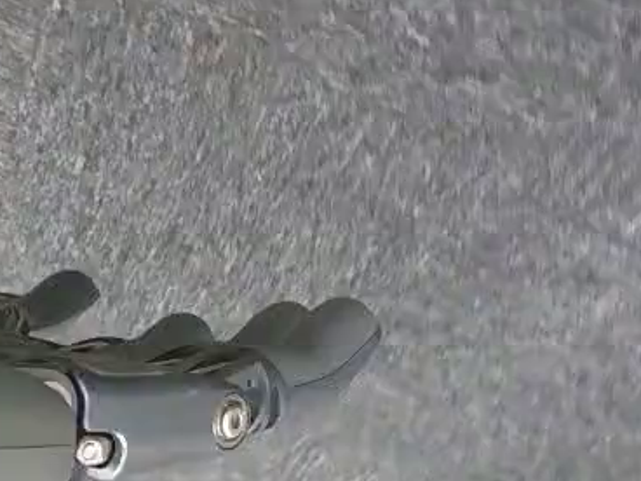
which is deeper the spot at (100, 321) or the spot at (620, 262) The spot at (100, 321)
From this vantage point, how far off is the spot at (237, 105), in meters? 0.74 m
How far would I have to move to get from the spot at (100, 321) to the spot at (239, 70) in a straight line, in meters? 0.42 m
Which one's further back, the spot at (201, 204) or the spot at (267, 63)? The spot at (201, 204)
Tell me how far into the scene the spot at (239, 70) sits, measured from the camera. (Unit: meters) 0.72 m
Give the depth of the spot at (638, 286) relative to the camera. (Unit: meters) 0.79 m
